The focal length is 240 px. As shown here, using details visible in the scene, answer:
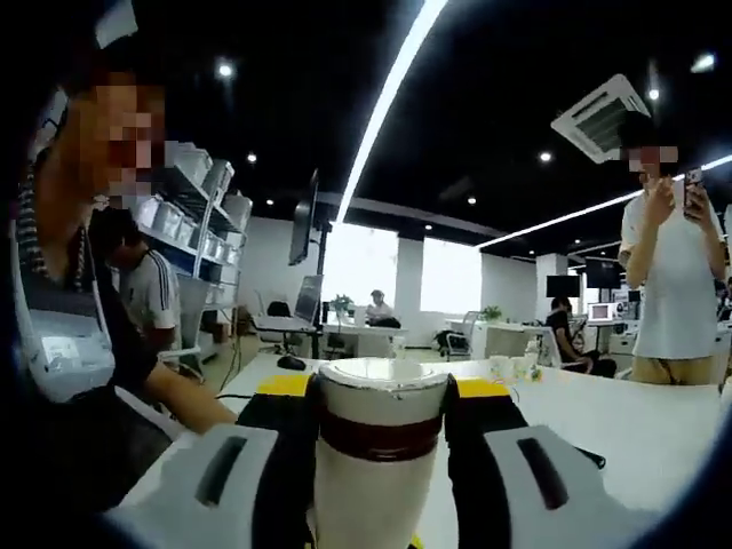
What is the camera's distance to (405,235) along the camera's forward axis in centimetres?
507.8

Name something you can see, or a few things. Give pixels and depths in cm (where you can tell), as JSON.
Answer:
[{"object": "water cup", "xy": [379, 458]}, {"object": "big white table", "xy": [641, 440]}, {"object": "white shirt", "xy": [675, 286]}, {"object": "white cup lid", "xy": [382, 390], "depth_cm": 7.9}]

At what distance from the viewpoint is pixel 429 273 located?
496.8 centimetres

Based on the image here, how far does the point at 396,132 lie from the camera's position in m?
2.50

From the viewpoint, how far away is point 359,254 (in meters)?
4.78

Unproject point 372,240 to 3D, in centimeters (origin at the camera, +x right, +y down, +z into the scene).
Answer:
(-11.2, -53.4, 490.2)

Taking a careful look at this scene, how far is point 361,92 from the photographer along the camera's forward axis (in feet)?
6.34

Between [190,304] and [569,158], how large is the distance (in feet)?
12.77

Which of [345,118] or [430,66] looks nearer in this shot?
[430,66]

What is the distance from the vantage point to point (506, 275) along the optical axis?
16.832ft

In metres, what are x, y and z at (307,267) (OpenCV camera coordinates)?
(-1.352, 0.002, 4.485)

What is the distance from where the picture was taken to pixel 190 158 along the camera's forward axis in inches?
55.07

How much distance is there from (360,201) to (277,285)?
2205mm

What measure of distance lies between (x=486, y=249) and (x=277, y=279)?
460.5 centimetres

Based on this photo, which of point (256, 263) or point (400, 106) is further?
point (256, 263)

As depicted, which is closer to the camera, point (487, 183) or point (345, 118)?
point (345, 118)

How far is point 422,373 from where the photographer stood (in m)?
0.10

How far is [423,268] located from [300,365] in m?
4.43
